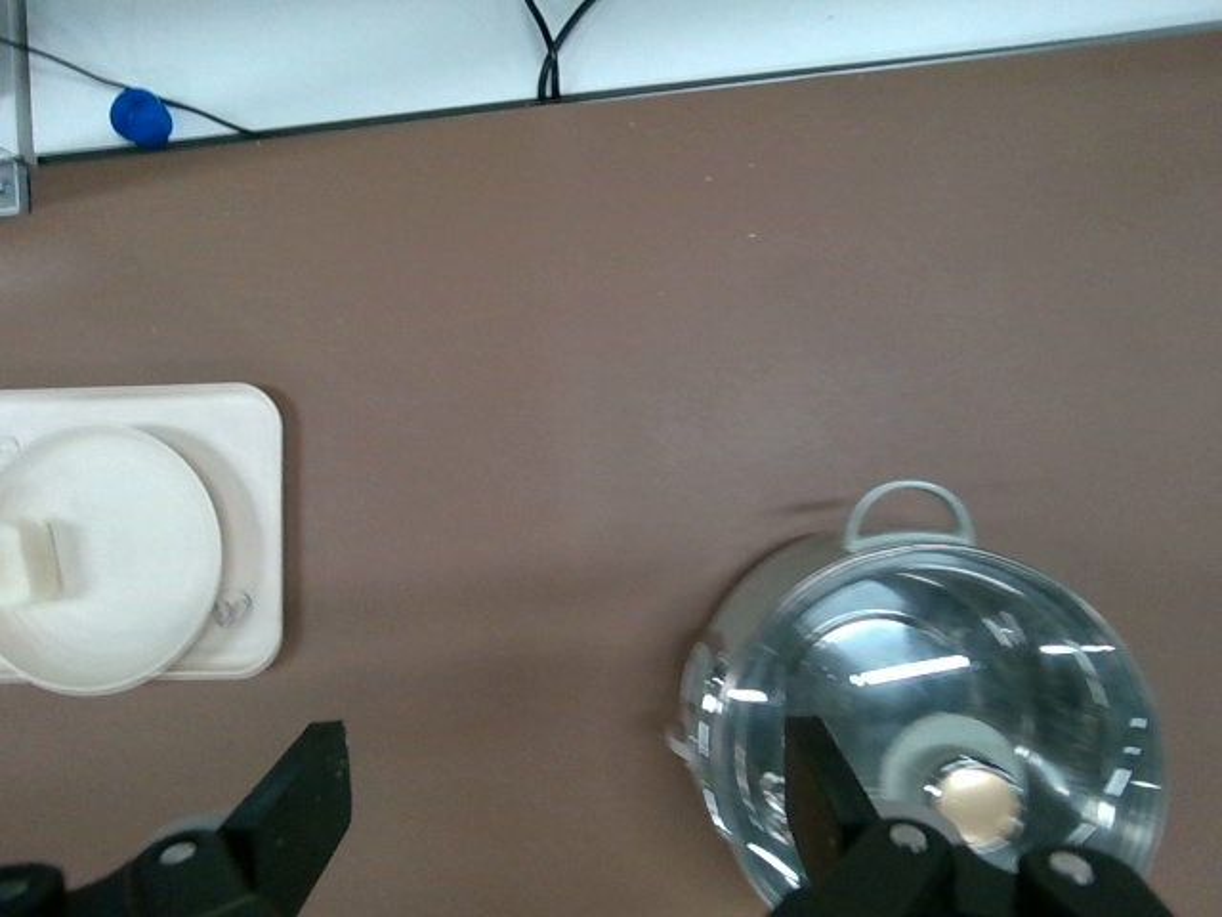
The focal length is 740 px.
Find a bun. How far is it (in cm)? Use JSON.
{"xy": [41, 560], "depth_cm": 56.4}
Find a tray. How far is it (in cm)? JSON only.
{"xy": [258, 478], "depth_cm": 56.5}
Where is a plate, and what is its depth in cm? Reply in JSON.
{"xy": [149, 575], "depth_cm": 56.2}
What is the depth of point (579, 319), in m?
0.562
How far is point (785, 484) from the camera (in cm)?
54.9
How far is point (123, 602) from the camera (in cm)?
56.2
